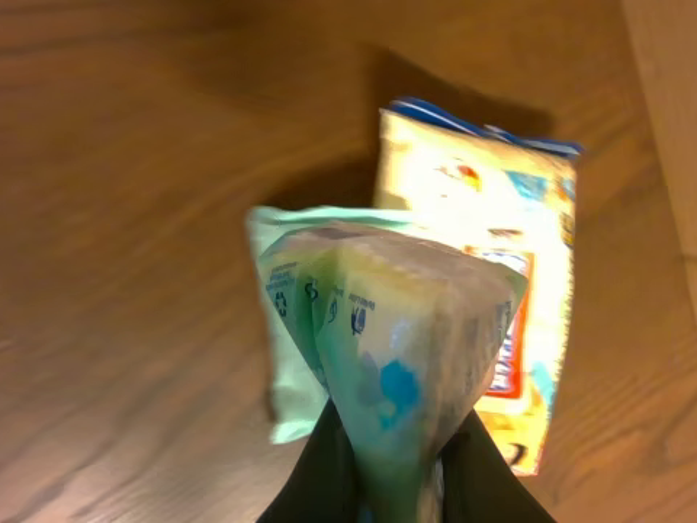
Query: Is the spot at 282,172 farther from the camera than the spot at 601,275? Reply YES or NO.
Result: NO
Query: How far off is the spot at 39,353 from the spot at 601,275?
Result: They're about 352 millimetres apart.
Query: distance from camera to the spot at 58,485?
Result: It's 234 millimetres away.
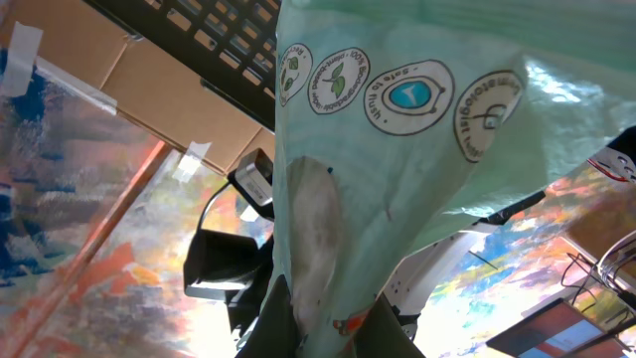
Query: Is the spot at 45,225 farther from the camera than the spot at 232,78? Reply YES or NO.
Result: YES
Query: How far off is the spot at 256,53 from the spot at 232,78?
Result: They're about 46 millimetres apart.
Query: distance from camera to the spot at 58,233?
Result: It's 868 millimetres away.
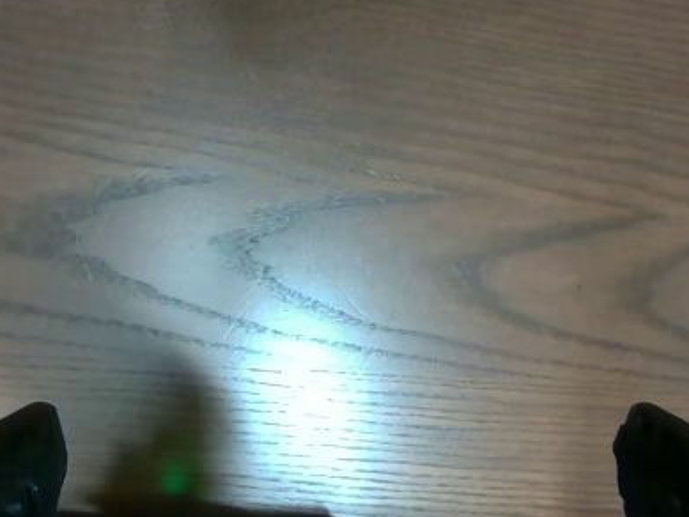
Query: Is the spot at 204,225 farther from the camera than the spot at 13,510? Reply YES or NO.
Result: YES
Query: How far off is the spot at 199,82 from the spot at 335,9?
Result: They're about 67 millimetres apart.
Query: distance from camera to the spot at 55,356?
Result: It's 278 millimetres away.
